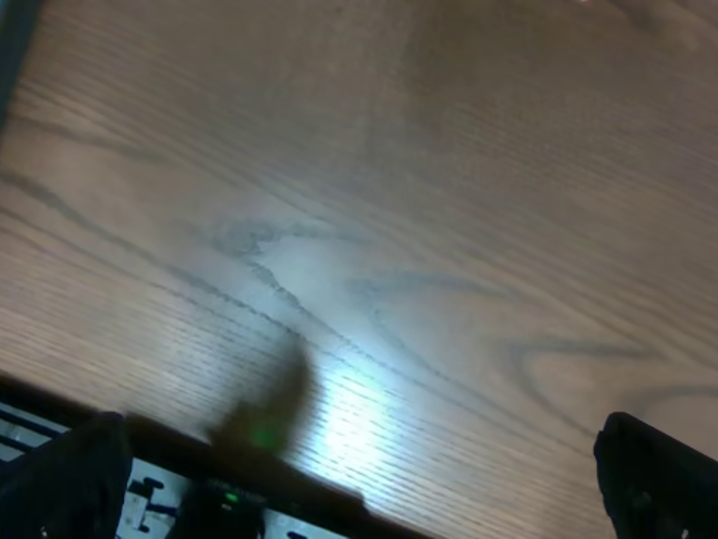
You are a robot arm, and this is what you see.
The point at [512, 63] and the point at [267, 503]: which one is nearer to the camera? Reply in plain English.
Comparing the point at [512, 63] and the point at [267, 503], the smaller distance from the camera belongs to the point at [512, 63].

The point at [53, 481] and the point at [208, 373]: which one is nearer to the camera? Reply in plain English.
Comparing the point at [53, 481] and the point at [208, 373], the smaller distance from the camera belongs to the point at [53, 481].

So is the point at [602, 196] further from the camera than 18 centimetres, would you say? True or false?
true

